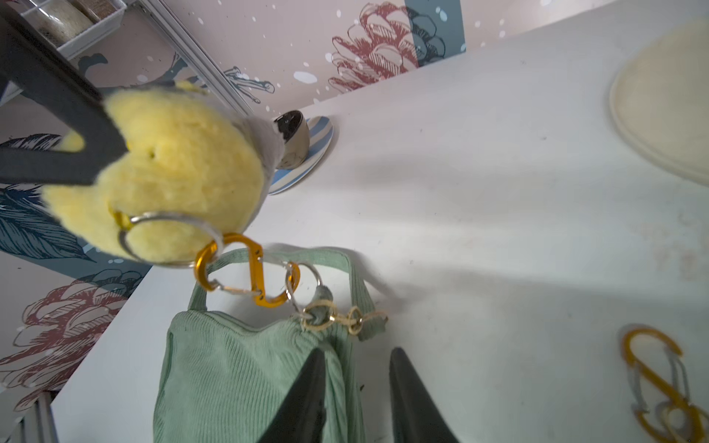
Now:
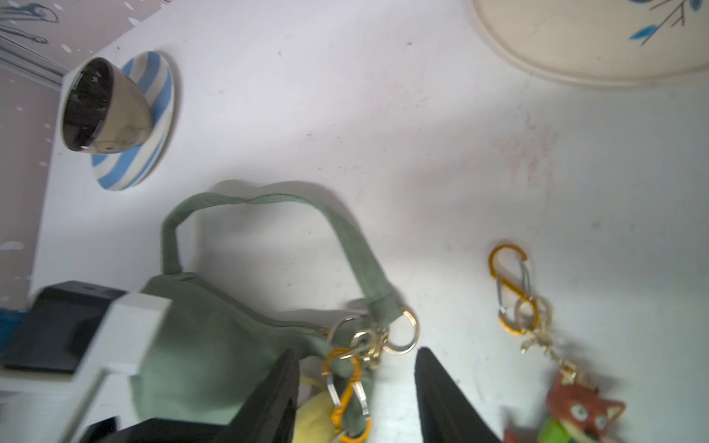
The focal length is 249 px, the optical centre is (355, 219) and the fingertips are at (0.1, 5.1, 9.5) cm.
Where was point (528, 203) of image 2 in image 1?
[682, 296]
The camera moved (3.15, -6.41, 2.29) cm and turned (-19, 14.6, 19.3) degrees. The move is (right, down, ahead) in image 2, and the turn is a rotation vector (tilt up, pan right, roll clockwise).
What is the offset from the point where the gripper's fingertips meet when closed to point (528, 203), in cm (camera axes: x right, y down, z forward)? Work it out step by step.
Same point in image 1: (682, 296)
Lens distortion: small, but non-square pixels can throw off triangulation
Estimated depth ≈ 16.6 cm
Right of the camera = (x - centre x) × depth / focal length = (528 - 355) × 16.6 / 249 = 11.5 cm
Down from the camera = (y - centre y) × depth / focal length = (203 - 219) × 16.6 / 249 = -1.1 cm
From the fingertips = (right, down, depth) - fingertips = (11.5, -1.1, 16.6) - (0.1, 5.1, 9.5) = (11.4, -6.2, 7.1) cm
Would the fingertips close on that exact spot? no
